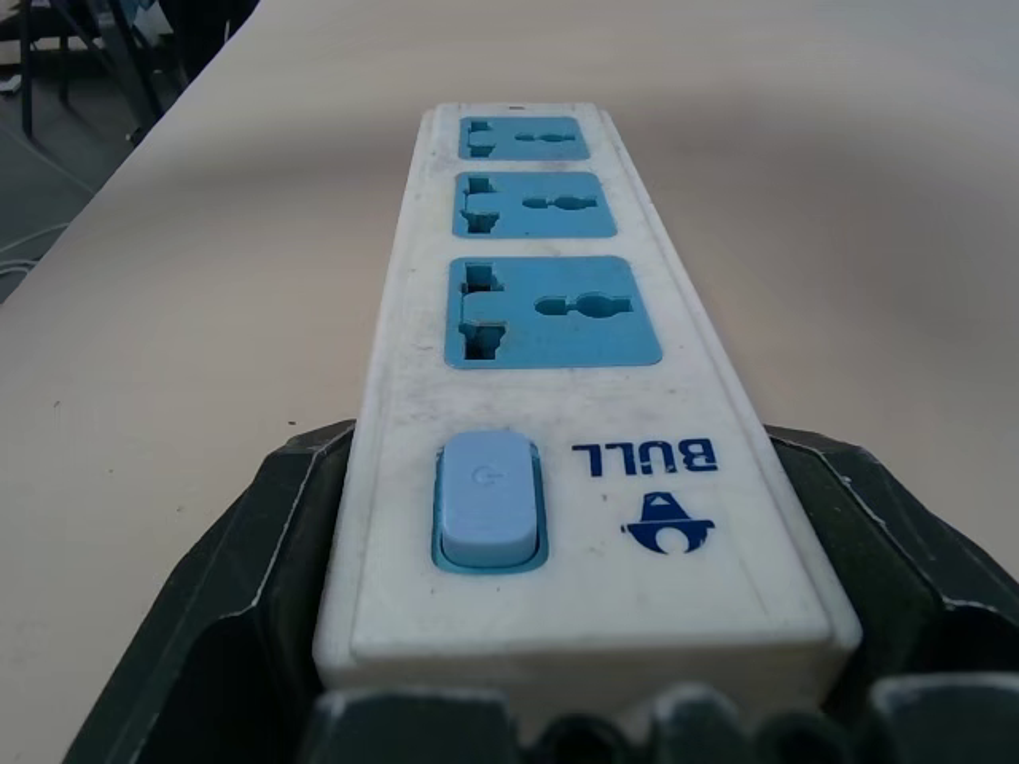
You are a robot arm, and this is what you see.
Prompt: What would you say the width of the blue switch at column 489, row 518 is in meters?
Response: around 0.011 m

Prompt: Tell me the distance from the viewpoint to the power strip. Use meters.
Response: around 0.069 m

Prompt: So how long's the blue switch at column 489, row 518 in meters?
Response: around 0.016 m

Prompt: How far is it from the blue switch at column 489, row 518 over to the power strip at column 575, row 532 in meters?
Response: around 0.010 m

